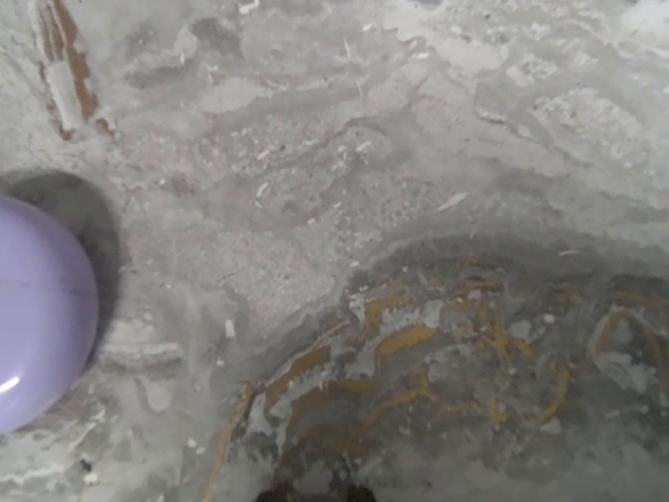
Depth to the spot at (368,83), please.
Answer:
~0.12 meters
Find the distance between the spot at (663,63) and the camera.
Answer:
~0.12 meters
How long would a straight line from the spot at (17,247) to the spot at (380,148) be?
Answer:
~0.08 meters
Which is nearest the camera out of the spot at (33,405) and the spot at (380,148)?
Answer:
the spot at (33,405)
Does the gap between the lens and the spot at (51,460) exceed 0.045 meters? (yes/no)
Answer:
yes
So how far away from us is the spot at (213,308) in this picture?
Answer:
~0.11 meters
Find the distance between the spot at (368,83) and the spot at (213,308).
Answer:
~0.07 meters
